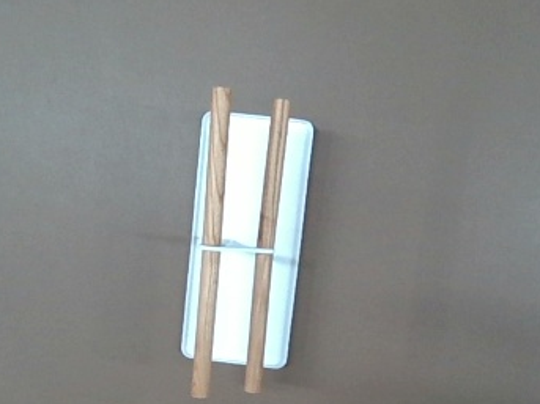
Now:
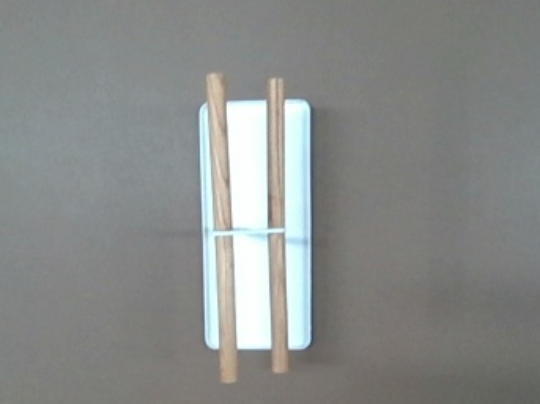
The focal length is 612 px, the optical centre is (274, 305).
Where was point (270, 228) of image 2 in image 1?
[258, 248]
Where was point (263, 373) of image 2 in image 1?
[235, 389]
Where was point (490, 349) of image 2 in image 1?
[463, 390]
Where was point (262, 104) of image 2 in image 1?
[266, 121]
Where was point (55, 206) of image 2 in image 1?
[46, 195]
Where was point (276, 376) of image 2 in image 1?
[247, 395]
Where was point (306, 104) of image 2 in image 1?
[310, 126]
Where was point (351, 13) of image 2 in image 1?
[366, 40]
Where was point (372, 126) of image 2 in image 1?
[373, 155]
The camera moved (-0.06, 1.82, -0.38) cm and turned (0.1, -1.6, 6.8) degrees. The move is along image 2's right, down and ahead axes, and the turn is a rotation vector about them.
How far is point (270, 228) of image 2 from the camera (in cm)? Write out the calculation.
Same point in image 1: (258, 248)
Lens distortion: small
Without the rotation = (258, 248) rotated by (-0.1, 1.6, -6.8) degrees = (268, 250)
Disparity in y = 250 - 228 = 22 px
Pixels from centre = 250 - 305 = -55 px
Depth = (focal length * move down - pixels from centre * move ahead) / disparity = (612 * 1.82 - (-55) * (-0.38)) / 22 = (1113.84 - 20.9) / 22 = 1092.94 / 22 = 49.7 cm
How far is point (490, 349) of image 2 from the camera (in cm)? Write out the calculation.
Same point in image 1: (463, 390)
Lens distortion: small
Without the rotation = (463, 390) rotated by (-0.1, 1.6, -6.8) degrees = (491, 368)
Disparity in y = 368 - 349 = 19 px
Pixels from centre = 368 - 305 = 63 px
Depth = (focal length * move down - pixels from centre * move ahead) / disparity = (612 * 1.82 - 63 * (-0.38)) / 19 = (1113.84 - (-23.94)) / 19 = 1137.78 / 19 = 59.9 cm
